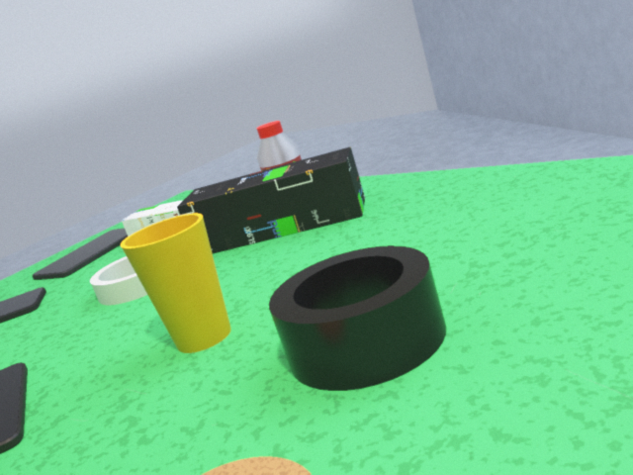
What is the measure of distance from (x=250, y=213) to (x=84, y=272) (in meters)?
0.266

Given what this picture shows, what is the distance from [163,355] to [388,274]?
200 millimetres

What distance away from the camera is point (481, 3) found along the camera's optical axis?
405.2cm

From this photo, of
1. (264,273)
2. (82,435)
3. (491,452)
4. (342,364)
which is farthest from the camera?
(264,273)

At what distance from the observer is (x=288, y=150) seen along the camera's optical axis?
77.8cm

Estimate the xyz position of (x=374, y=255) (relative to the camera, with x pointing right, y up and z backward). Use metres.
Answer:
(0.041, -0.013, -0.458)

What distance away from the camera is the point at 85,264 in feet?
2.858

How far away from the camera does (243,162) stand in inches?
225.07

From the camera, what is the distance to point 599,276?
43.5cm

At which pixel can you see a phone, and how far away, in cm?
(82, 255), 89.8 cm

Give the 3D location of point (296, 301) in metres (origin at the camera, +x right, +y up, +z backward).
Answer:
(-0.014, -0.043, -0.439)

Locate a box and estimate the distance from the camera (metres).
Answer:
(279, 201), 0.718 metres

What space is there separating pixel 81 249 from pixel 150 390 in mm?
518

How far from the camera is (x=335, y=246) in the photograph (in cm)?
64.8

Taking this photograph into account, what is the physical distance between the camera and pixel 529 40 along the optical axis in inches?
144.59

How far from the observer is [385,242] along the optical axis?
2.023ft

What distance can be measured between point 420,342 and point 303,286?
9.7 centimetres

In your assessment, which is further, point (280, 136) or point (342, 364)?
point (280, 136)

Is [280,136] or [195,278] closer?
[195,278]
